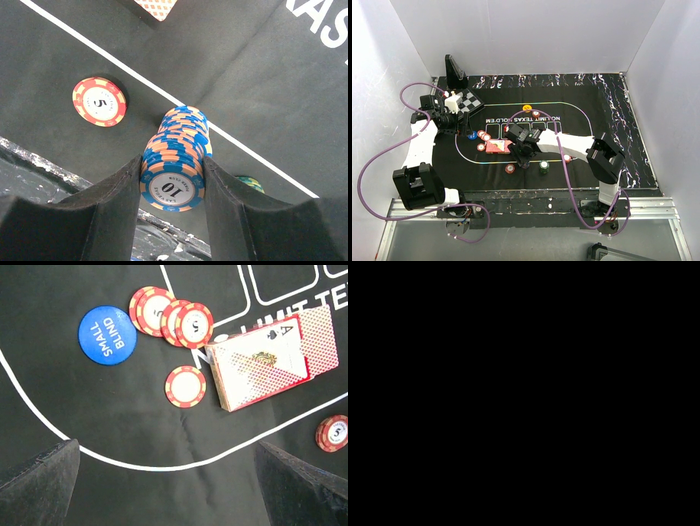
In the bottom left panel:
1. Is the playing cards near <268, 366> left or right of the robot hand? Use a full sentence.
Relative to the end effector, the playing cards near <268, 366> falls on the right.
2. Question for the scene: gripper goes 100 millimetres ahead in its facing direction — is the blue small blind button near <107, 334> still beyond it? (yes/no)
yes
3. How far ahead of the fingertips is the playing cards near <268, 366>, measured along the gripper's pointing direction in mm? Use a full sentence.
Along where the gripper points, the separation between its tips and the playing cards near <268, 366> is 129 millimetres.
